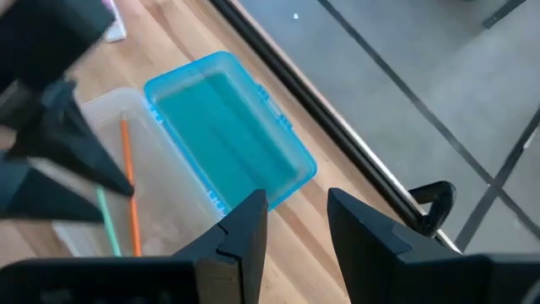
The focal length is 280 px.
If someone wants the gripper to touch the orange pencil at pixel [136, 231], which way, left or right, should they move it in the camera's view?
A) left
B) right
A)
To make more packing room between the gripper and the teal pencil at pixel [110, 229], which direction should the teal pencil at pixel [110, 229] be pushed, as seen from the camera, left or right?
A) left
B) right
A)
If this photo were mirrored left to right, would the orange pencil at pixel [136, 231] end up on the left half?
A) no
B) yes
A)
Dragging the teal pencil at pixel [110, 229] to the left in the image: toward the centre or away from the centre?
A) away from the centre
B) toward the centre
A)
